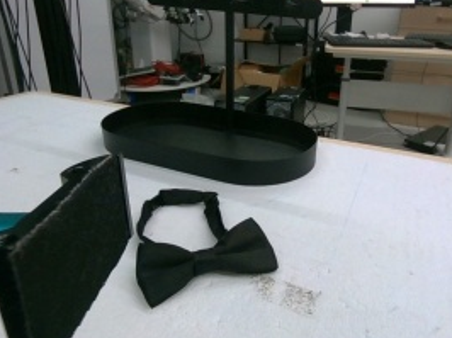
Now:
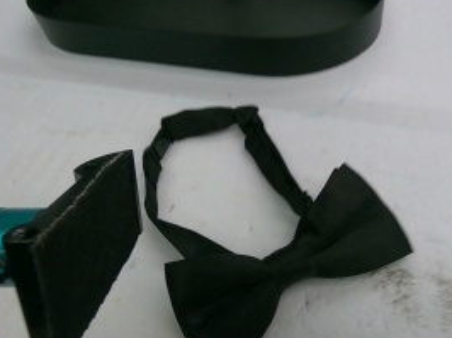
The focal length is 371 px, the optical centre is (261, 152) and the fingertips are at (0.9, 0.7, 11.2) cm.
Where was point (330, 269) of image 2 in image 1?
[227, 264]
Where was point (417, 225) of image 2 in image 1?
[288, 260]
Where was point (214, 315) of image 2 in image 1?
[157, 274]
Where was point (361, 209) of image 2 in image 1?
[254, 241]
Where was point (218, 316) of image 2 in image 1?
[158, 276]
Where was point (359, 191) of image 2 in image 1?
[255, 232]
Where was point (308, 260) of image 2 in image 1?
[215, 256]
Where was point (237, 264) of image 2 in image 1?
[176, 250]
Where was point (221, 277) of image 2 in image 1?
[166, 255]
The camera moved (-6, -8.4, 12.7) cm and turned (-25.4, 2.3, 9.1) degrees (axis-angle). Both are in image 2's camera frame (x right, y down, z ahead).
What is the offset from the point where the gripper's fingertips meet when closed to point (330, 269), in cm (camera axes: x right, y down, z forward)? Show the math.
Same point in image 1: (227, 264)
Lens distortion: small
Without the rotation = (227, 264) rotated by (25.4, -2.3, -9.1) degrees = (218, 102)
Shift in y = 102 - 269 = -167 px
Pixels from centre = 102 - 152 = -50 px
Depth = (focal length * move down - pixels from centre * move ahead) / shift = (371 * (-8.4) - (-50) * 12.7) / (-167) = (-3116.4 - (-635)) / (-167) = -2481.4 / (-167) = 14.9 cm
Right of the camera = (x - centre x) * depth / focal length = (330 - 261) * 14.9 / 371 = 2.8 cm
Down from the camera = (y - centre y) * depth / focal length = (269 - 152) * 14.9 / 371 = 4.7 cm
Offset = (right, down, depth) - fingertips = (2.8, 4.7, 14.9) - (0.9, 0.7, 11.2) = (1.9, 4.0, 3.7) cm
Between the fingers? no
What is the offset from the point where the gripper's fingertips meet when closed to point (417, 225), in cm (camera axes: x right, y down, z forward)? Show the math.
Same point in image 1: (288, 260)
Lens distortion: small
Without the rotation = (288, 260) rotated by (25.4, -2.3, -9.1) degrees = (276, 88)
Shift in x = 276 - 417 = -141 px
Pixels from centre = 276 - 261 = 15 px
Depth = (focal length * move right - pixels from centre * move ahead) / shift = (371 * (-6) - 15 * 12.7) / (-141) = (-2226 - 190.5) / (-141) = -2416.5 / (-141) = 17.1 cm
Right of the camera = (x - centre x) * depth / focal length = (417 - 261) * 17.1 / 371 = 7.2 cm
Down from the camera = (y - centre y) * depth / focal length = (225 - 152) * 17.1 / 371 = 3.4 cm
Offset = (right, down, depth) - fingertips = (7.2, 3.4, 17.1) - (0.9, 0.7, 11.2) = (6.3, 2.7, 5.9) cm
Between the fingers? no
